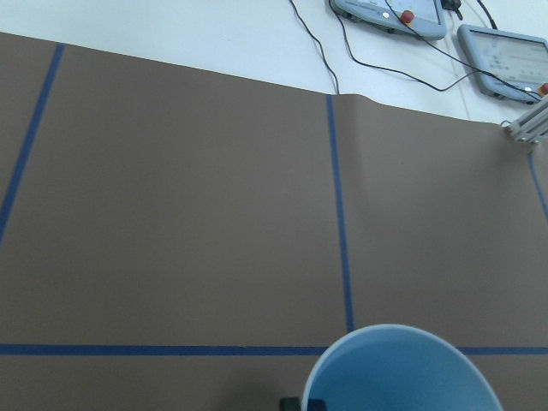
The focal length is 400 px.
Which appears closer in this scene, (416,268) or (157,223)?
(157,223)

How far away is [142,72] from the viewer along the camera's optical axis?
563 mm

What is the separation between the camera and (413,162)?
0.641 m

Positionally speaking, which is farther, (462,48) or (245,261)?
(462,48)

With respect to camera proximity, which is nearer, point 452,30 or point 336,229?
point 336,229

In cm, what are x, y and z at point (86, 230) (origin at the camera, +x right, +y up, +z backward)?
(-21.0, -2.6, -44.6)

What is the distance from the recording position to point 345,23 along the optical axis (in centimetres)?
91.8

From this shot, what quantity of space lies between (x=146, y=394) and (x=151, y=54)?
56.7 cm

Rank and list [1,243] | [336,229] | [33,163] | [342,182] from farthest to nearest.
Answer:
[342,182]
[336,229]
[33,163]
[1,243]

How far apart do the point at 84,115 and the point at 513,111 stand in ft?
3.085

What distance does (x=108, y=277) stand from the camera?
0.431 meters

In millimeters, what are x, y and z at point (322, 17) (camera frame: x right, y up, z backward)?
(109, 432, -902)

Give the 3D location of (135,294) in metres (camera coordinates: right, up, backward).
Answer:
(-0.150, -0.094, -0.432)

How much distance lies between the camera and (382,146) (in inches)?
25.03

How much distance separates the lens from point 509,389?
0.515 meters

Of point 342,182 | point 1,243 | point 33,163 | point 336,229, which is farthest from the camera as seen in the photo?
point 342,182

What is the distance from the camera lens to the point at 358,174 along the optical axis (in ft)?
1.960

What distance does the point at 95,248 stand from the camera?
440 mm

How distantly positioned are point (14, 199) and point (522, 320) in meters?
0.678

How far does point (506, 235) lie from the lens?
0.631 meters

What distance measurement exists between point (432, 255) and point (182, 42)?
1.894 feet

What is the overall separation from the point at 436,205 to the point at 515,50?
2.265 ft

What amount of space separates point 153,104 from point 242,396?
15.17 inches
